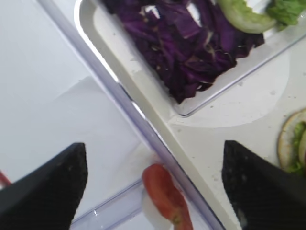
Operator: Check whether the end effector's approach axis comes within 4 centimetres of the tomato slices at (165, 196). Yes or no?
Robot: no
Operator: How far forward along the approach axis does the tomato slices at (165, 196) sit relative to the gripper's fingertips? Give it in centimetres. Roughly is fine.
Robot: 7
